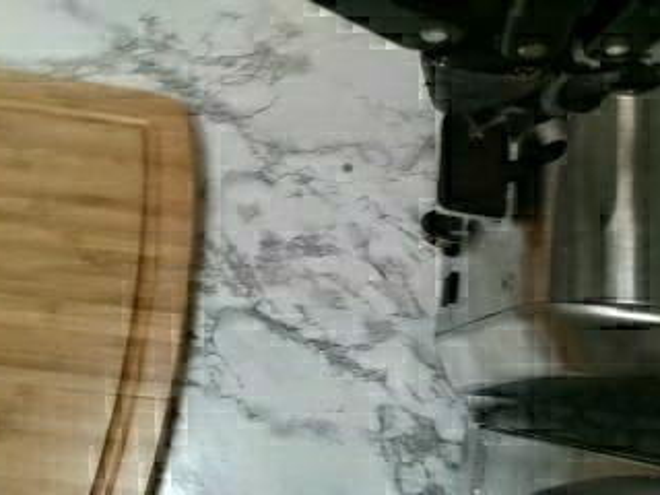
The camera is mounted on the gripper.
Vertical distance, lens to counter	36.2 cm
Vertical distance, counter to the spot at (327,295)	0.0 cm
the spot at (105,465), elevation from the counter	1.7 cm
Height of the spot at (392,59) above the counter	0.0 cm
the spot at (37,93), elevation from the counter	1.9 cm
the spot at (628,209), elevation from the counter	17.8 cm
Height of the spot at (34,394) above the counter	1.8 cm
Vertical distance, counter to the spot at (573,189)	16.7 cm
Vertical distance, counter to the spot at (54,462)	1.8 cm
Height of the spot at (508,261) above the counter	14.2 cm
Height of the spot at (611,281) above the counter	17.3 cm
